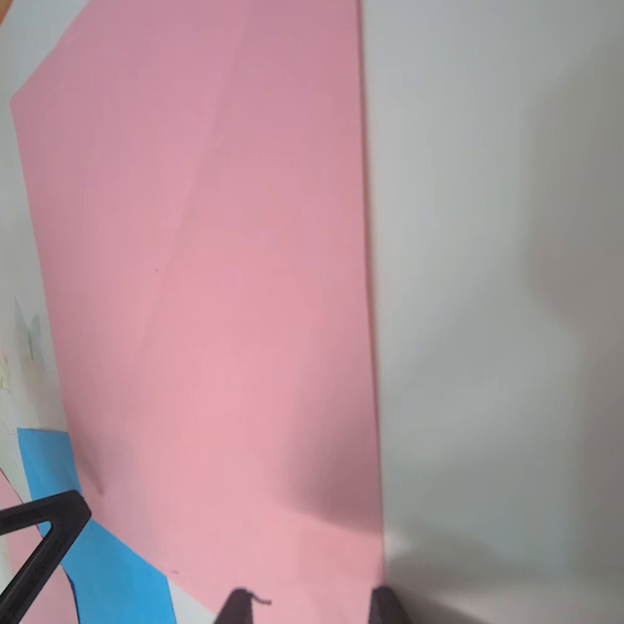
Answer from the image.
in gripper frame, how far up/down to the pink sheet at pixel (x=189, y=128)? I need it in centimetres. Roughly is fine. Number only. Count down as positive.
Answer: -9
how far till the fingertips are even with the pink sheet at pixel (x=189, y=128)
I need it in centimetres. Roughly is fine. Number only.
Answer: 6
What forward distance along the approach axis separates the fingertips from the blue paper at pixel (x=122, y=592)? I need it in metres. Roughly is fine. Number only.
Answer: 0.08
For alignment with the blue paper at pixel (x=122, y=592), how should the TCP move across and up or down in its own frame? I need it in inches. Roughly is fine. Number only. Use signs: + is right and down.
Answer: -4, 4
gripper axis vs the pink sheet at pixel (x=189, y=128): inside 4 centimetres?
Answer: Nope.
